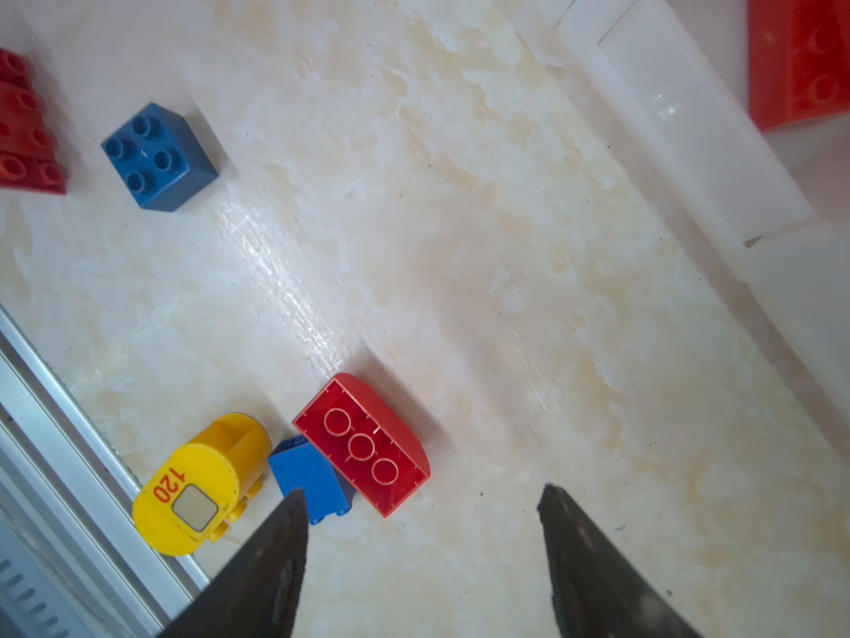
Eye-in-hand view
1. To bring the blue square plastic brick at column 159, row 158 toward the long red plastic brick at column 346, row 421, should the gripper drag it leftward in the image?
no
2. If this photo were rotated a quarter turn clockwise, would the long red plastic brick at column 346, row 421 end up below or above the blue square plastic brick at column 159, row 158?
below
